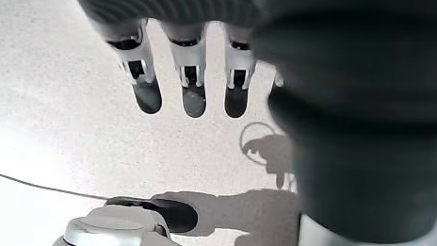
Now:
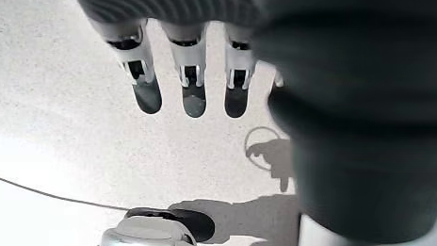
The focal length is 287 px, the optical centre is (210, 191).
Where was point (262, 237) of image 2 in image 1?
[246, 229]
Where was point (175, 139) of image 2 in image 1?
[158, 127]
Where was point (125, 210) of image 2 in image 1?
[104, 199]
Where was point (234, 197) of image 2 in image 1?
[220, 189]
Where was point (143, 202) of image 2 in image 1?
[123, 191]
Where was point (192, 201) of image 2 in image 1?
[177, 192]
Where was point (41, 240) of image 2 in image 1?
[16, 228]
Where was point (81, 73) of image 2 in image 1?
[60, 56]
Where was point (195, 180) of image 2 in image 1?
[178, 170]
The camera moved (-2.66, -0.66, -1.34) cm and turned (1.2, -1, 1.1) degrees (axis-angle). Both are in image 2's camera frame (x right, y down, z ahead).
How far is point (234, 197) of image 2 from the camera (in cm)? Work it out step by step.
Same point in image 1: (220, 189)
Lens distortion: small
Without the rotation = (220, 189) rotated by (-1.2, 1, -1.1) degrees = (225, 195)
Shift in x = 225 - 234 = -9 px, too small to triangulate
Estimated depth ≈ 67.7 cm
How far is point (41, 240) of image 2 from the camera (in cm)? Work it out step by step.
Same point in image 1: (16, 228)
Lens distortion: small
Without the rotation = (16, 228) rotated by (-1.2, 1, -1.1) degrees = (23, 237)
Shift in x = 23 - 41 = -18 px
Pixels from centre = 23 - 210 = -187 px
Depth = (focal length * move right - pixels from centre * move ahead) / shift = (287 * (-2.66) - (-187) * (-1.34)) / (-18) = (-763.42 - 250.58) / (-18) = -1014 / (-18) = 56.3 cm
